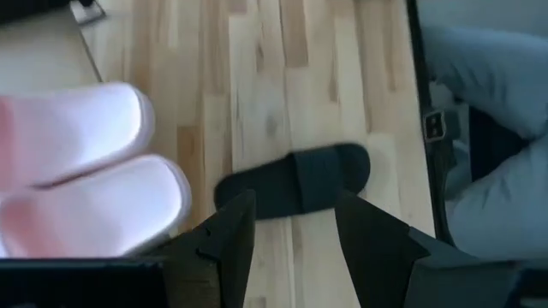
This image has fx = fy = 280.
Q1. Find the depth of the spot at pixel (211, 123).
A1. 45.8 centimeters

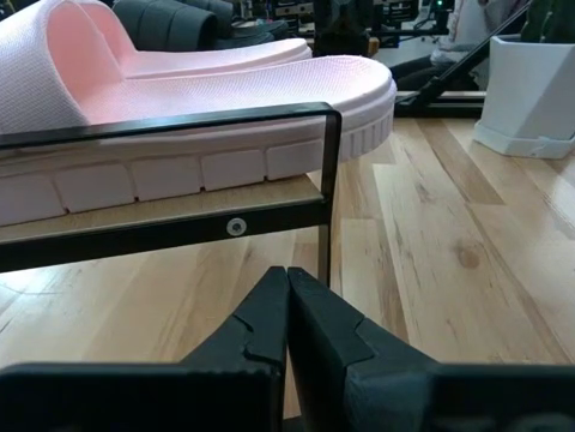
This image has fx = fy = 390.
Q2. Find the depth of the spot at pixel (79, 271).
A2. 33.4 centimeters

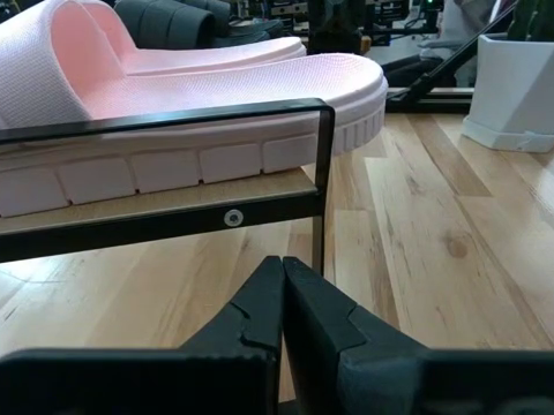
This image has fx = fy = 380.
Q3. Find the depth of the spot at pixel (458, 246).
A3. 35.8 centimeters

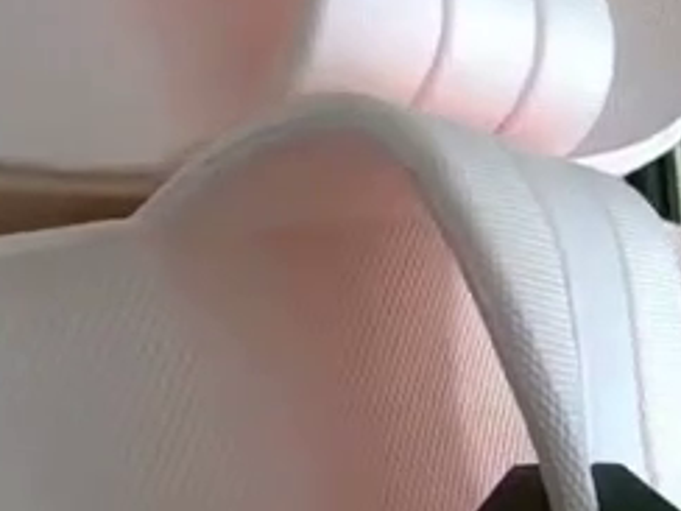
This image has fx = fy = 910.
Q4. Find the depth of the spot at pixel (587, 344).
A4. 10.3 centimeters

